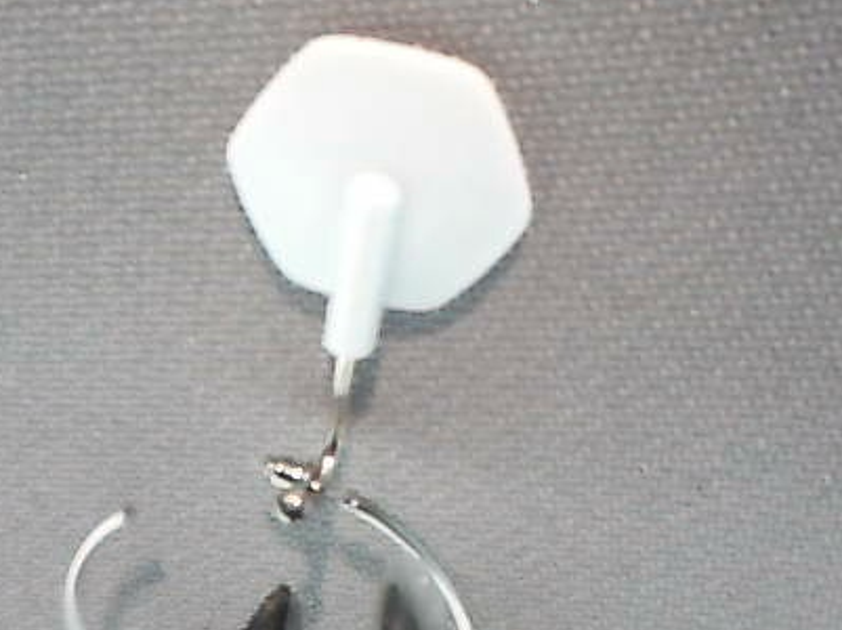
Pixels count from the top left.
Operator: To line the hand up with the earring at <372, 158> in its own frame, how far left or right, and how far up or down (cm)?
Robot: 0.2cm to the right, then 3.5cm up
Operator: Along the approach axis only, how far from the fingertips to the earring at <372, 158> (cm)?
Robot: 2.8cm
